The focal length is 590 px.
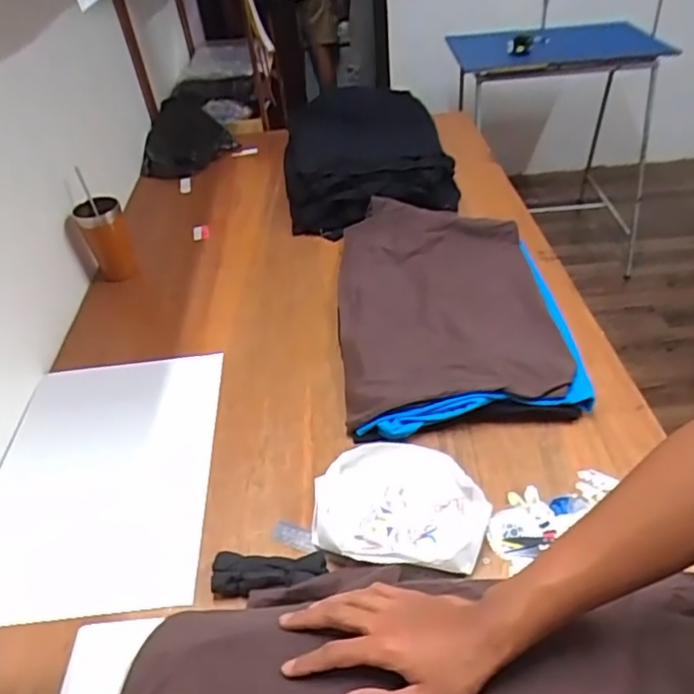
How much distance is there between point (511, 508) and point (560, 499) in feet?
0.207

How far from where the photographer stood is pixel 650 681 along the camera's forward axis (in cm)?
49.3

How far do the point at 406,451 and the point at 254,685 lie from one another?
33.7 centimetres

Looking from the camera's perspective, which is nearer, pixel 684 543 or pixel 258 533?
pixel 684 543

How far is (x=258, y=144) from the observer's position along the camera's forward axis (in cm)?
156.4

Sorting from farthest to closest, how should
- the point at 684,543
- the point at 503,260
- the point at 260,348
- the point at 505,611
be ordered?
the point at 503,260, the point at 260,348, the point at 505,611, the point at 684,543

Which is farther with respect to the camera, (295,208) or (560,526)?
(295,208)

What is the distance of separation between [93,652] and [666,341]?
2073 millimetres

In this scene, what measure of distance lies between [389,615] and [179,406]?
61.9 cm

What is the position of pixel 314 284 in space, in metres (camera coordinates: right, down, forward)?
(-0.063, -0.121, 1.150)

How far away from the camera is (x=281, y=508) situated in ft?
2.461

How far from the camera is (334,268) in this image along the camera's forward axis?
1182 mm

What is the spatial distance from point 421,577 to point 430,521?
0.071 m

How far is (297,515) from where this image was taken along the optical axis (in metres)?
0.742

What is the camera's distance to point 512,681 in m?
0.487

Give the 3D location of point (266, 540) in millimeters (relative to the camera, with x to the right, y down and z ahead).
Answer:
(-96, 230, 711)

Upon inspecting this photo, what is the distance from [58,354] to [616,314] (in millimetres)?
1894

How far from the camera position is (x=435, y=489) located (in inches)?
29.19

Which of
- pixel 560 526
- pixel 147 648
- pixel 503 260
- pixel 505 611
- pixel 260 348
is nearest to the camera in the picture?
pixel 505 611

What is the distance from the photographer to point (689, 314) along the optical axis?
87.91 inches

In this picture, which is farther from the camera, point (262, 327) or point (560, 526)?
point (262, 327)

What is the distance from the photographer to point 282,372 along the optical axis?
0.931 meters

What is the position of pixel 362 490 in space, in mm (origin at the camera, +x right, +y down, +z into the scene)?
(19, 179, 743)
